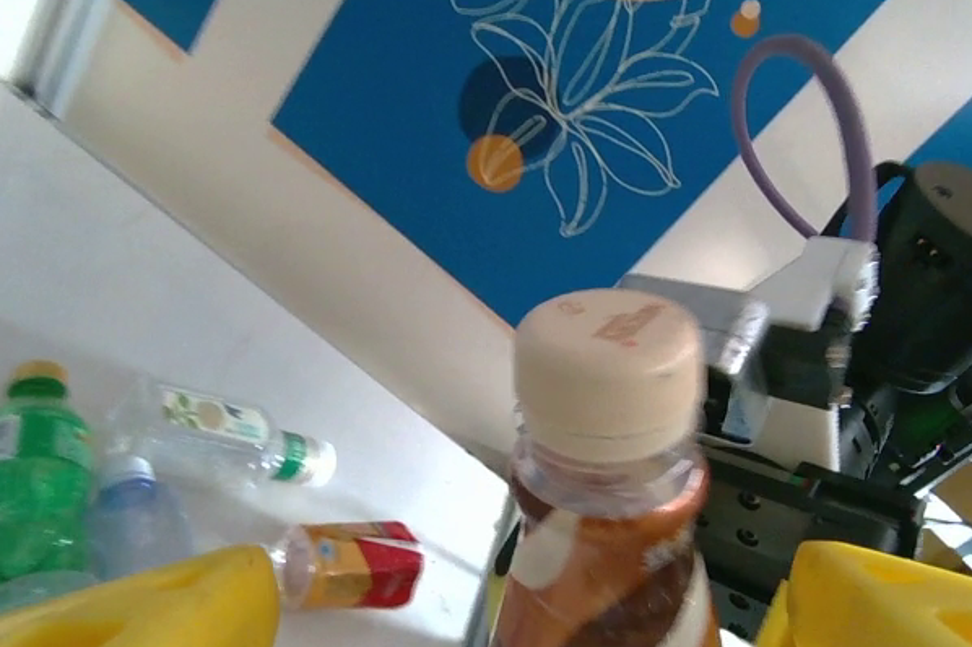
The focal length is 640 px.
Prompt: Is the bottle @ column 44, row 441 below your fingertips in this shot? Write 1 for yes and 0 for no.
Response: 0

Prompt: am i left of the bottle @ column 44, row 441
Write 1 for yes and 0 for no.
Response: 0

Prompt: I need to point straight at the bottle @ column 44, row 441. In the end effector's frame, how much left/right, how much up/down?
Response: left: 27.5 centimetres, down: 13.7 centimetres

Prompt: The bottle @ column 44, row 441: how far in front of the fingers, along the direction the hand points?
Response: 22.8 centimetres

